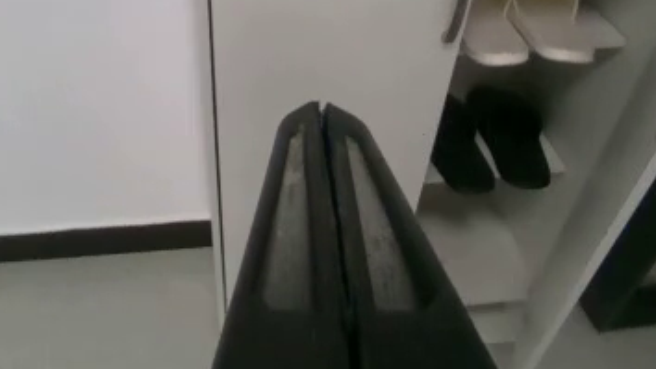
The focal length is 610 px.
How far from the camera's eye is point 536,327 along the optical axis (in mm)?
1073

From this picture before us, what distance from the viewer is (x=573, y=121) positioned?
90.3 centimetres

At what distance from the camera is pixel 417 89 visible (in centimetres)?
66.1

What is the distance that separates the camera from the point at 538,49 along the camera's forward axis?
28.80 inches

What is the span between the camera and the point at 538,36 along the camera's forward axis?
735 millimetres

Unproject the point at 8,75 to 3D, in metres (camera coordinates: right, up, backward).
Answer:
(-0.478, 0.163, -0.859)

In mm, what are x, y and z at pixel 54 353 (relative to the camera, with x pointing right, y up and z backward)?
(-475, -292, -1027)

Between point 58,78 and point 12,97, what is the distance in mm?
82

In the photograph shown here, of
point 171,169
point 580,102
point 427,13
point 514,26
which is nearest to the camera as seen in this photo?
point 427,13

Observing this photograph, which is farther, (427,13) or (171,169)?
(171,169)

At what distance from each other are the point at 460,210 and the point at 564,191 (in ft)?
0.78

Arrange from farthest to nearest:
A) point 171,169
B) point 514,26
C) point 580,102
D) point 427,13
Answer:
point 171,169, point 580,102, point 514,26, point 427,13

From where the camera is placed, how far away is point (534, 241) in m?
1.04

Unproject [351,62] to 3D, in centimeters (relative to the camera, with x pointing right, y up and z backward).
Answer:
(2.1, 12.3, -61.0)

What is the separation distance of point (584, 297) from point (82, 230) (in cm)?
93.9

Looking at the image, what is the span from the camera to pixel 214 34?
0.54 metres

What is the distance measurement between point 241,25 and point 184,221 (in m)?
0.67

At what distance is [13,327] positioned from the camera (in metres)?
1.04

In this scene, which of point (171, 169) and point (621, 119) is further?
point (171, 169)

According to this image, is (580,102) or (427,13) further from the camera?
(580,102)

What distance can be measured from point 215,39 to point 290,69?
0.08 m

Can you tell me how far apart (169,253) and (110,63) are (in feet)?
1.41

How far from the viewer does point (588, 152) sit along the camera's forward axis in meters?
0.87
